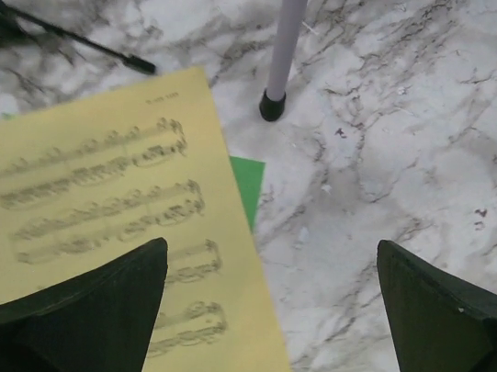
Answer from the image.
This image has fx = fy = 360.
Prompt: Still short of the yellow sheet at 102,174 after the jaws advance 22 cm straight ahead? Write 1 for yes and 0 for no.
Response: 0

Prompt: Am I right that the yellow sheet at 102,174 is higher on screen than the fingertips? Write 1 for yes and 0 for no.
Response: 1

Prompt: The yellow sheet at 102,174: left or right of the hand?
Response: left

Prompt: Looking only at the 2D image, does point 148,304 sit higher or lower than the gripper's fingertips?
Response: lower

